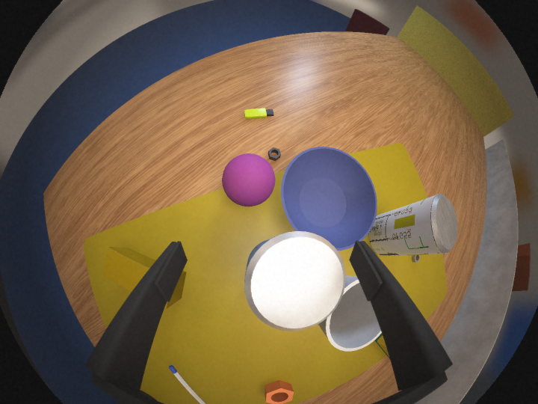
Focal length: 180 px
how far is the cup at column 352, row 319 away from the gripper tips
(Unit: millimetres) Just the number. 133
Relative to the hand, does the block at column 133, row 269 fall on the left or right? left
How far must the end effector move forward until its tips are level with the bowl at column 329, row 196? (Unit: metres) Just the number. 0.141
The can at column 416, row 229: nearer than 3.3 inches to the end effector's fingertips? No.
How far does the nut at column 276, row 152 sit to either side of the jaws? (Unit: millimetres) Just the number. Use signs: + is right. +13
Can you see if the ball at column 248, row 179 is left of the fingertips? Yes.
